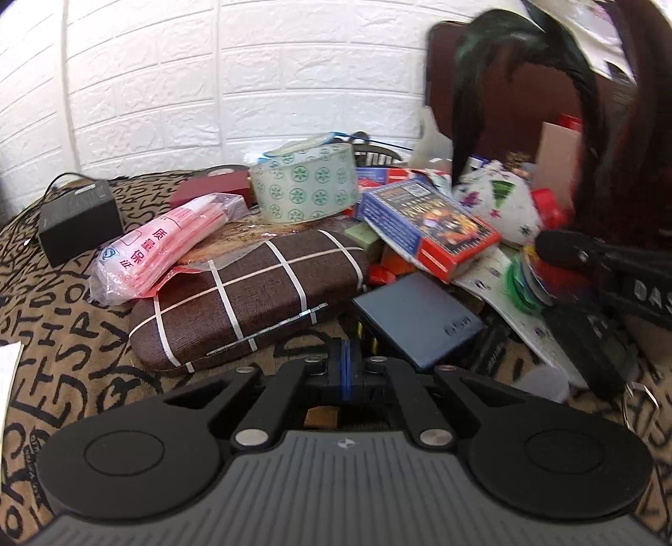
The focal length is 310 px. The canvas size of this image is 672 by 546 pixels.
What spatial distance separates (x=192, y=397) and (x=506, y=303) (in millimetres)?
161

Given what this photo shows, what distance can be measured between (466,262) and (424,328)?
0.170 feet

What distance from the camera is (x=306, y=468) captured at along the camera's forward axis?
5.0 centimetres

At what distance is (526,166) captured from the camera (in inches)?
15.38

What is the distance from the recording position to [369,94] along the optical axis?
0.367 m

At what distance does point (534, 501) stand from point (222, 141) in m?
0.462

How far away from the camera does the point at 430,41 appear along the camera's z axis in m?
0.313

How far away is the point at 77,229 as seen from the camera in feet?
0.661

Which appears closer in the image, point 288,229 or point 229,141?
point 288,229

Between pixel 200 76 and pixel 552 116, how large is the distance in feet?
1.679

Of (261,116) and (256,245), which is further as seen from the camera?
(261,116)

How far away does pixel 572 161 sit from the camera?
0.212 meters

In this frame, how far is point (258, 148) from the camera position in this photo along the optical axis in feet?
1.305

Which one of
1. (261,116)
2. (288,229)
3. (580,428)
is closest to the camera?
(580,428)

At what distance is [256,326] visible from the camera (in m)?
0.139

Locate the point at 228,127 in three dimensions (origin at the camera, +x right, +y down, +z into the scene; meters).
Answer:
(-0.160, -0.199, 0.377)

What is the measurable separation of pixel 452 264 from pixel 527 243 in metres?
0.084

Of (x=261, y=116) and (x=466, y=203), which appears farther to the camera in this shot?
(x=261, y=116)

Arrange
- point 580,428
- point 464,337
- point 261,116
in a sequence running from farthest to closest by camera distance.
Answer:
point 261,116 > point 464,337 > point 580,428

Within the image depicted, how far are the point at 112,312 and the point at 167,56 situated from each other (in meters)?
0.365

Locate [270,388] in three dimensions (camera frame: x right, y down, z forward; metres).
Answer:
(-0.021, 0.032, 0.082)

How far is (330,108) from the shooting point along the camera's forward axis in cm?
37.5

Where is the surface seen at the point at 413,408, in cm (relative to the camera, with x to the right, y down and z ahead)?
(1.7, 3.3, 7.1)
